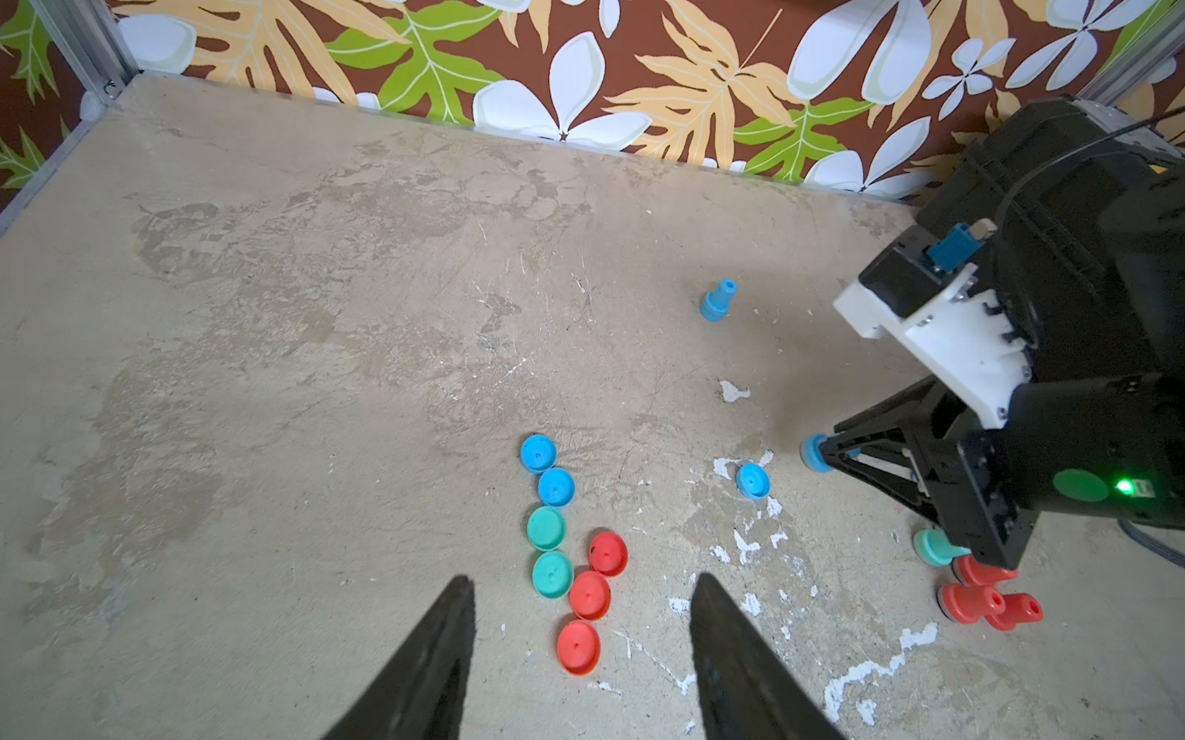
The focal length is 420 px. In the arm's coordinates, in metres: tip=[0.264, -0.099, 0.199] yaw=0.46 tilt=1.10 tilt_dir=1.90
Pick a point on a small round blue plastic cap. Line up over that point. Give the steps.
Small round blue plastic cap: at (557, 486)
Spot straight below the gripper: (508, 645)
Gap right in the picture ≈ 0.025 m
Gap up in the picture ≈ 0.089 m
Picture right, in the arm's axes = (cos(yaw), sin(yaw)) = (cos(0.46), sin(0.46)) = (0.896, 0.444)
Picture up, in the arm's axes = (-sin(yaw), cos(yaw)) = (-0.444, 0.896)
Move = gap right · picture right + gap up · picture up = 0.025 · (0.896, 0.444) + 0.089 · (-0.444, 0.896) = (-0.017, 0.091) m
Target = tip + move = (0.264, -0.099) + (-0.017, 0.091) = (0.247, -0.008) m
Length of the move = √((-0.017)² + 0.091²) = 0.093 m
Lined up before the move (within 0.02 m)? 0.093 ≥ 0.02, so no
